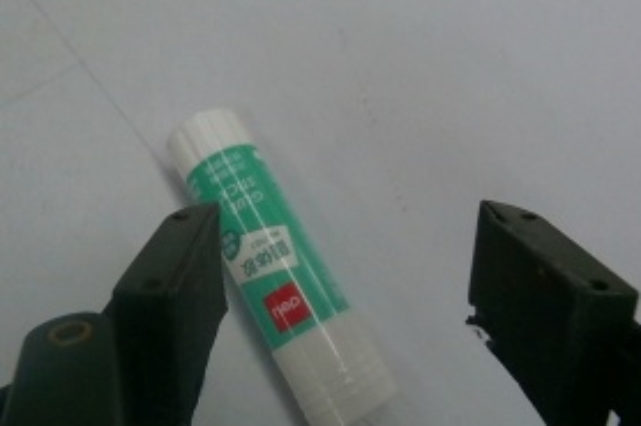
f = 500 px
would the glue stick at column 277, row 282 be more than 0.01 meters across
yes
